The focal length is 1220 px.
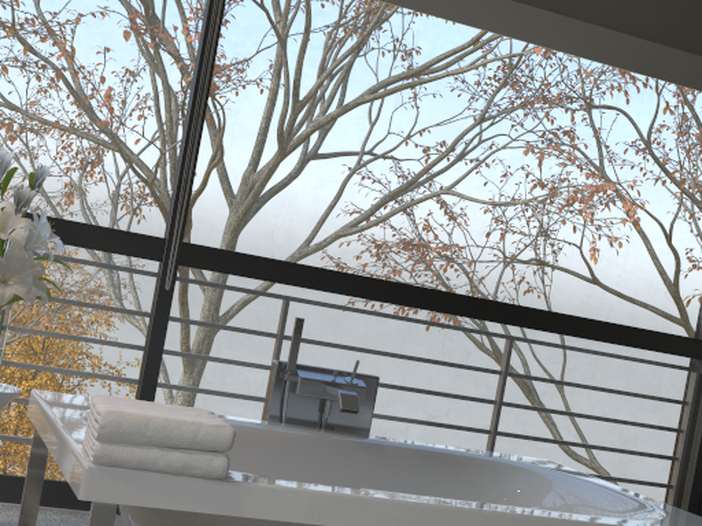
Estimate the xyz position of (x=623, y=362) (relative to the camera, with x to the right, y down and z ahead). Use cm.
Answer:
(166, 61, 734)

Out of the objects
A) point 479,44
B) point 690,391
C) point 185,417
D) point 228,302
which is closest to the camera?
point 185,417

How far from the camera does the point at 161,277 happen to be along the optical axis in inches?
185

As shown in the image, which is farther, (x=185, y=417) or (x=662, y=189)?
(x=662, y=189)

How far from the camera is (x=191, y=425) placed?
2808 millimetres

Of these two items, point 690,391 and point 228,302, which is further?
point 690,391

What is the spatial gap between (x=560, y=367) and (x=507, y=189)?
43.4 inches

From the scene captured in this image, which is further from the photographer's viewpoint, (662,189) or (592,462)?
(592,462)

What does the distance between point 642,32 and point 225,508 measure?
11.0 ft

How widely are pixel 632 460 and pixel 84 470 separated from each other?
206 inches

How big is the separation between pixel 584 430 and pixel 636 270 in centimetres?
106

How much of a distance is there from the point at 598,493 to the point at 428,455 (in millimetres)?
623

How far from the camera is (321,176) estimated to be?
261 inches

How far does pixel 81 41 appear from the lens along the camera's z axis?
6.43 metres

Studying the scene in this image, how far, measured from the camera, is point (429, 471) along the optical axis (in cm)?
426

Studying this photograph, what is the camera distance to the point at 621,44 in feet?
17.4

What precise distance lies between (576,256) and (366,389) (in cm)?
319

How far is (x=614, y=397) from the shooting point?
735 cm

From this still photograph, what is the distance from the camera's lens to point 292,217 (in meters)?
6.54

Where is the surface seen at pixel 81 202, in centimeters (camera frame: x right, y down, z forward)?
(-447, -100, 2041)

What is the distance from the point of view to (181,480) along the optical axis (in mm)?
2819

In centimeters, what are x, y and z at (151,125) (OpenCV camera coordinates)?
(-104, -72, 641)

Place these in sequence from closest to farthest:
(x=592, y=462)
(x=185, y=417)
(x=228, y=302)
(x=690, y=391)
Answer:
(x=185, y=417) < (x=228, y=302) < (x=690, y=391) < (x=592, y=462)
